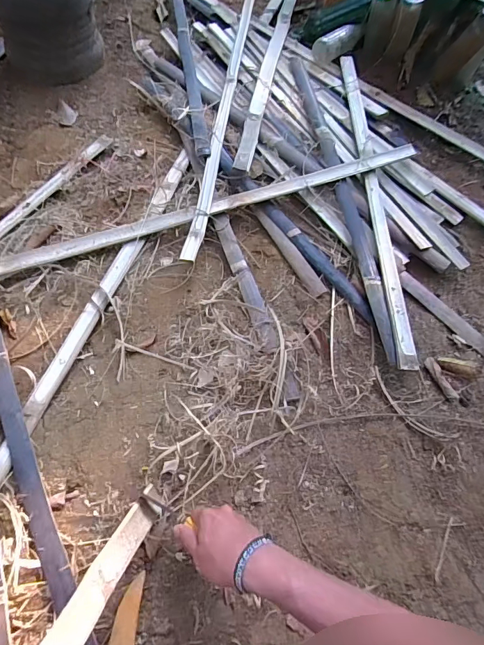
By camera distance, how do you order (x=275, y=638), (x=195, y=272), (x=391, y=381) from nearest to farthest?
(x=275, y=638) < (x=391, y=381) < (x=195, y=272)

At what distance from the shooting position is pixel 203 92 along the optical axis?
1001 millimetres

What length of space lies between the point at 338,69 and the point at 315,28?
0.511 ft

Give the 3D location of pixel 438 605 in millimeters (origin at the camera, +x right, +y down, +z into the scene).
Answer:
(265, 382, 545)

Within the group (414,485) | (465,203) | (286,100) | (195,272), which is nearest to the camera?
(414,485)

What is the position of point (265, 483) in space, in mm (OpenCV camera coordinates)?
(34, 237, 595)

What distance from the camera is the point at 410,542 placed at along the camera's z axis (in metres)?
0.581

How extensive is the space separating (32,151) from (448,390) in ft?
3.338

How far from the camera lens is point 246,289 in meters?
0.758

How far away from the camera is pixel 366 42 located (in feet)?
3.673

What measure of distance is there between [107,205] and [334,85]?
0.657 metres

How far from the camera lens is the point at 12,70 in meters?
1.022

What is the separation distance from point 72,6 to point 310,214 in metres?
0.732

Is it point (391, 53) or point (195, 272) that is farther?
point (391, 53)

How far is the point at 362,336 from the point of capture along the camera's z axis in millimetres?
744

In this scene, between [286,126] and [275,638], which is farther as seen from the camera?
[286,126]

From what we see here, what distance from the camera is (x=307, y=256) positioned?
80.4cm

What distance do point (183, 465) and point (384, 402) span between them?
0.341 meters

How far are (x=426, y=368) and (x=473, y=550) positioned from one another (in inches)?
10.91

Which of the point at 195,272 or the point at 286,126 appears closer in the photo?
the point at 195,272

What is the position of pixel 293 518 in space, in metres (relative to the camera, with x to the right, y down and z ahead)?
(0.074, 0.281, 0.580)

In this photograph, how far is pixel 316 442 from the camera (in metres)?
0.632

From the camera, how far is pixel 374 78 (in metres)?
1.109
